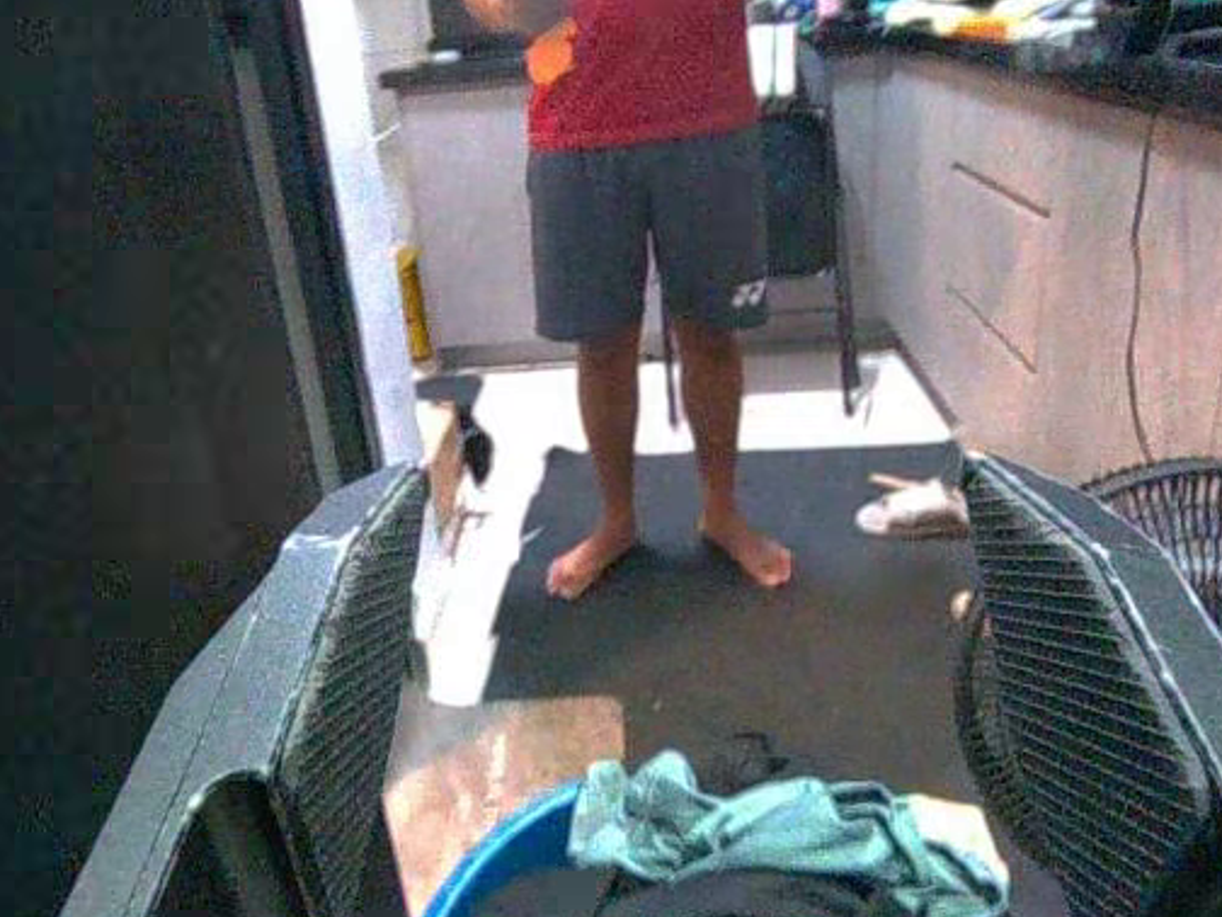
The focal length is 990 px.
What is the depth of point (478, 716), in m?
1.339
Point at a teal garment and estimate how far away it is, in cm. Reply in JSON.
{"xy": [646, 826], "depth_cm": 52.7}
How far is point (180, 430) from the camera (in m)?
0.328
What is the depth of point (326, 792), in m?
0.078
